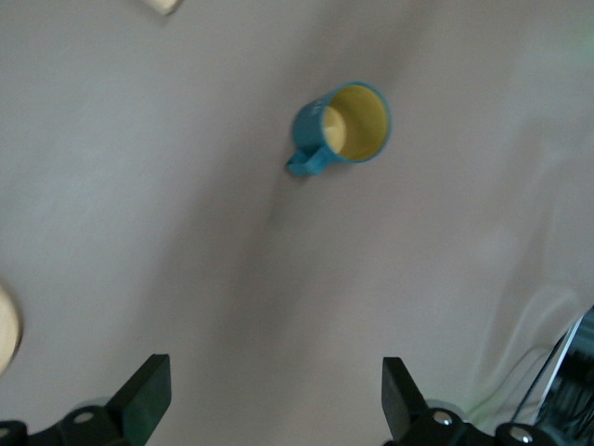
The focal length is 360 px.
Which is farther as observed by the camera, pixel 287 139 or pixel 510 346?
pixel 510 346

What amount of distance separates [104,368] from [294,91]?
1.269ft

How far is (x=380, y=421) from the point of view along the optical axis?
553 mm

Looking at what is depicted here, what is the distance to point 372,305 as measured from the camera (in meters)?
0.520

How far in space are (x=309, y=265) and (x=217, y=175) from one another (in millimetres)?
165

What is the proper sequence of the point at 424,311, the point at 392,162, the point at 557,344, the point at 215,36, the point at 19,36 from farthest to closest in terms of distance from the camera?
the point at 557,344
the point at 424,311
the point at 392,162
the point at 215,36
the point at 19,36

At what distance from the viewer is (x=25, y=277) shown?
0.357 m

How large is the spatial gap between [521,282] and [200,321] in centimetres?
55.5

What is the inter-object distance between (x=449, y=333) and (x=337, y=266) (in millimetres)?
247

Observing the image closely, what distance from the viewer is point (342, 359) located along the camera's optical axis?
513mm

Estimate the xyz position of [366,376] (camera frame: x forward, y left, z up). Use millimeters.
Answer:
(532, -98, -222)

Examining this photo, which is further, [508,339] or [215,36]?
[508,339]

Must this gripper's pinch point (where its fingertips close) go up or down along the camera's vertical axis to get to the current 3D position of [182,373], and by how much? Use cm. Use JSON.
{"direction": "down", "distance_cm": 11.3}

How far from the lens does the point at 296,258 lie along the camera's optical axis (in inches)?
18.35

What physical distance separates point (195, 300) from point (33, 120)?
0.245m

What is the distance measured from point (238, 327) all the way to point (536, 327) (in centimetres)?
57.1

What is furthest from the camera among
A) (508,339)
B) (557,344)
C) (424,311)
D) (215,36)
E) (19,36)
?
(557,344)

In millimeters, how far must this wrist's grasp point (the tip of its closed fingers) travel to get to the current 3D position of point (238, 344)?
306

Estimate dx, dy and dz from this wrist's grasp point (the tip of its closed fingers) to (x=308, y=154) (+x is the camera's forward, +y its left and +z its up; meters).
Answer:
(0.238, -0.020, 0.143)

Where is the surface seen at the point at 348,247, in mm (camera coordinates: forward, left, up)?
(494, -67, -29)

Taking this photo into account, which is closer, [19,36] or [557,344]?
[19,36]

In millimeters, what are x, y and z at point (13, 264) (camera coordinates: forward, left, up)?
(352, 283, -37)

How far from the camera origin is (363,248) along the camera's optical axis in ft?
1.649

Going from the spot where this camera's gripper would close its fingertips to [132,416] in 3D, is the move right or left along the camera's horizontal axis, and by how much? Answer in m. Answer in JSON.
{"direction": "left", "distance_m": 0.045}

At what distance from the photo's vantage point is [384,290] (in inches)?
20.67

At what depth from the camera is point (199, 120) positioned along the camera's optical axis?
401 millimetres

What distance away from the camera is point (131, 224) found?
15.26 inches
